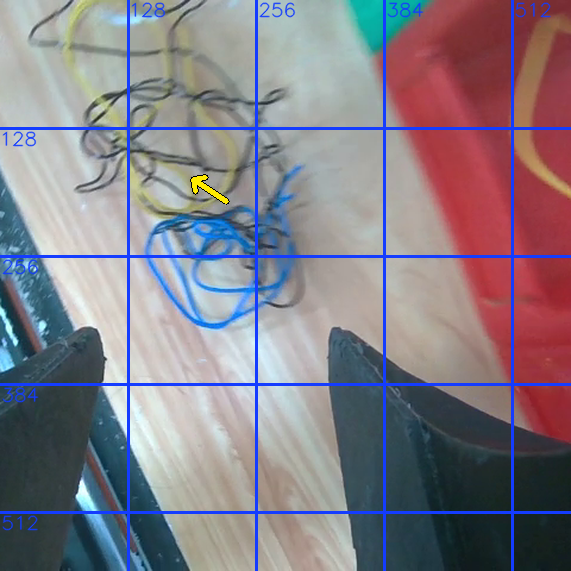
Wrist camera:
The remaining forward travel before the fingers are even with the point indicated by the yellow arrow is twelve centimetres.
